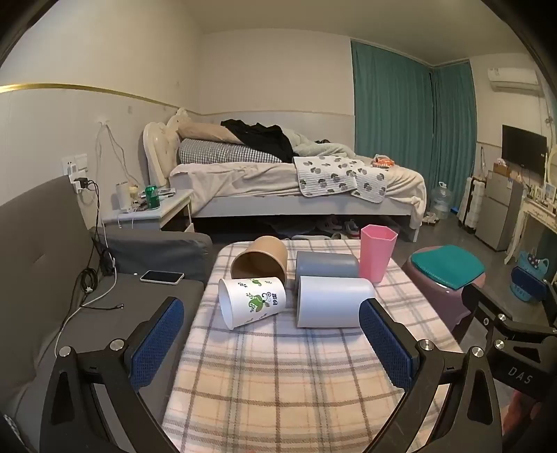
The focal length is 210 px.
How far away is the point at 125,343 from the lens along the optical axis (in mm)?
59

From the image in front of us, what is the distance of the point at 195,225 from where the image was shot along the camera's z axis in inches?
67.44

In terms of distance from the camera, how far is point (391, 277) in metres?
0.373

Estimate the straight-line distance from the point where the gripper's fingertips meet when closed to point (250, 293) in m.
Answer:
0.142

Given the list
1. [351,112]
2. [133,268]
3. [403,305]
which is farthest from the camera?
[351,112]

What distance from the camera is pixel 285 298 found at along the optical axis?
289 mm

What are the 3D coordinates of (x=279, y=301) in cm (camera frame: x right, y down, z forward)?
(1.3, 8.5, 28.4)

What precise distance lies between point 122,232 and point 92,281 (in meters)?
0.240

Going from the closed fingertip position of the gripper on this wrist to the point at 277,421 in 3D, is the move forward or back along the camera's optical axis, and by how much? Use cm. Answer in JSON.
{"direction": "forward", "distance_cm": 2.8}

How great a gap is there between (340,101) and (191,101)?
1.937 m

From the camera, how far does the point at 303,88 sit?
2304 millimetres

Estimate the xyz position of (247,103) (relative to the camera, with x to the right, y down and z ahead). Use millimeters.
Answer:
(-293, -1755, 2370)

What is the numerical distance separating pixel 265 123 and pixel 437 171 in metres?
2.861

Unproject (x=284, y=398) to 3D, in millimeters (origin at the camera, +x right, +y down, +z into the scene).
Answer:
(15, 171, 184)

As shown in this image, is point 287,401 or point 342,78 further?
point 342,78

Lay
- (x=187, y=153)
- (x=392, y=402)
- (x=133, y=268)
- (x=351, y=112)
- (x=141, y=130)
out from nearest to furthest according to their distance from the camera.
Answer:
(x=392, y=402) → (x=133, y=268) → (x=141, y=130) → (x=187, y=153) → (x=351, y=112)

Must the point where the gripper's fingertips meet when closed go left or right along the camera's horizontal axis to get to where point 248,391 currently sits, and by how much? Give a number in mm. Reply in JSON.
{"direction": "left", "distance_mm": 24}

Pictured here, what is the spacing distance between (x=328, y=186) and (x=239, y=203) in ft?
1.979

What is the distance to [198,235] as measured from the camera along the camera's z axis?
742mm

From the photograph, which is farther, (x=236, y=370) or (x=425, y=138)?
(x=425, y=138)

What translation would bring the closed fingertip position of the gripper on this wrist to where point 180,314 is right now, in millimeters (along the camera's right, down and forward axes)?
(-44, 2, -37)

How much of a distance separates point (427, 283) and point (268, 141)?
1427 millimetres

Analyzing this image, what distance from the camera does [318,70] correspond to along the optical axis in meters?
2.184

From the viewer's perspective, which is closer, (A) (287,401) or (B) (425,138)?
(A) (287,401)

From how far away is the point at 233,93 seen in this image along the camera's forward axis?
229.9cm

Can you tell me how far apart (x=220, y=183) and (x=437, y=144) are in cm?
350.2

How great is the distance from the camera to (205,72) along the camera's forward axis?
211.9 cm
